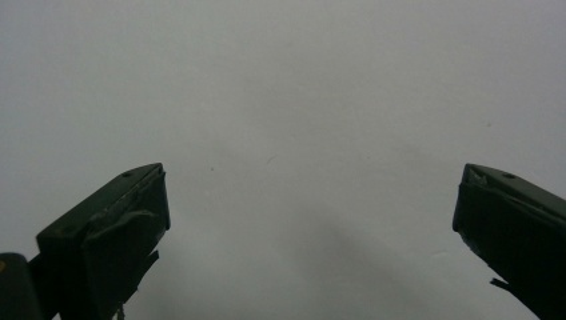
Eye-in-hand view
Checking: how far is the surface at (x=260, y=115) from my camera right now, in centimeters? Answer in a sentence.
In camera coordinates, the surface at (x=260, y=115) has a depth of 16.8 centimeters.
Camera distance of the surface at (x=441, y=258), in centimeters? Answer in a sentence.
The z-distance from the camera to the surface at (x=441, y=258) is 13.8 centimeters.
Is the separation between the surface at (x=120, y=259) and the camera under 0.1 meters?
yes
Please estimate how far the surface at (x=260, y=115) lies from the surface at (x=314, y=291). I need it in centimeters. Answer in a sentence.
The segment joining the surface at (x=260, y=115) and the surface at (x=314, y=291) has a length of 9.7 centimeters.
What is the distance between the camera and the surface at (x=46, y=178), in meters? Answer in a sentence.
The z-distance from the camera to the surface at (x=46, y=178) is 0.155 meters.
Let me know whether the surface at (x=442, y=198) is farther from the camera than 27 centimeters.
no
